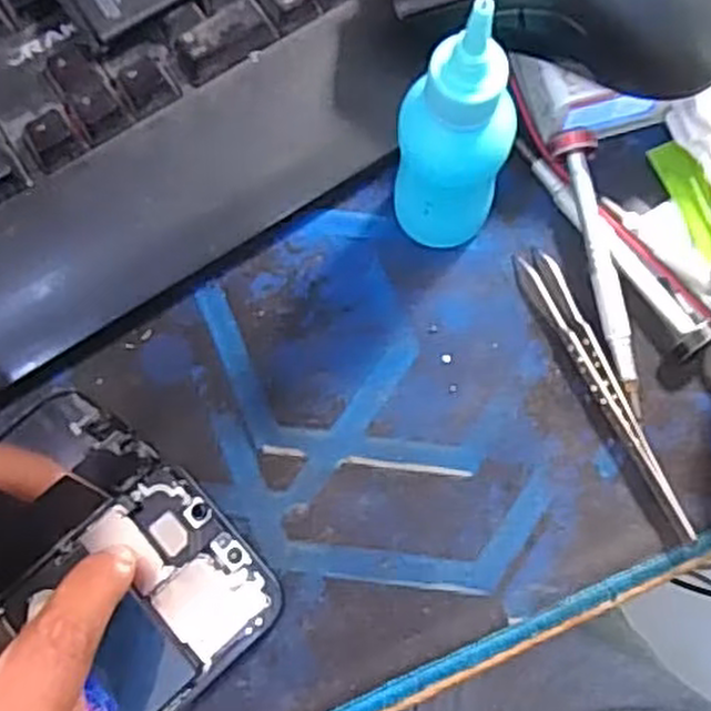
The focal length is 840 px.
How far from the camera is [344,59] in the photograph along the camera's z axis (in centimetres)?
31.1

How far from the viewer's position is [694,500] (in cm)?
29.1

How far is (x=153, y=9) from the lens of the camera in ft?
1.005

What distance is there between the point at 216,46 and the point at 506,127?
120 mm

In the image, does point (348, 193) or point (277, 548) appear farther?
point (348, 193)

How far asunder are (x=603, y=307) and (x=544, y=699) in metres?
0.294

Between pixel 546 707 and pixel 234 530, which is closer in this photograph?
pixel 234 530

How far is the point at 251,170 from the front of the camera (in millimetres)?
307

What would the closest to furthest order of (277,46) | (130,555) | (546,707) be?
1. (130,555)
2. (277,46)
3. (546,707)

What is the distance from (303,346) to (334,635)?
0.332 feet

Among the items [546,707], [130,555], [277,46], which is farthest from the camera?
[546,707]

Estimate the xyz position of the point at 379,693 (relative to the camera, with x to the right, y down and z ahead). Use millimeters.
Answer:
(8, 113, 282)

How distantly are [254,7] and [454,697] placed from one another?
417 millimetres

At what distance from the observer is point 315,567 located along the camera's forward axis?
290 millimetres

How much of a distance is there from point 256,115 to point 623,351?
0.158 meters

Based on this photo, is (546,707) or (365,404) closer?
(365,404)

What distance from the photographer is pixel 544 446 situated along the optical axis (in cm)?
29.7

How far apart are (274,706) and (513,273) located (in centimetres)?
17.3

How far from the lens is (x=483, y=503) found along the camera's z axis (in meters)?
0.294

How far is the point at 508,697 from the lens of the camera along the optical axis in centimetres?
50.8

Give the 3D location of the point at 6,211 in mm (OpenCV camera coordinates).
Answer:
(-125, -51, 300)

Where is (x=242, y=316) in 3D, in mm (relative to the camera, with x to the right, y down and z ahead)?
(-42, -14, 313)

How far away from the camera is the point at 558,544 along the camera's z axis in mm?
291
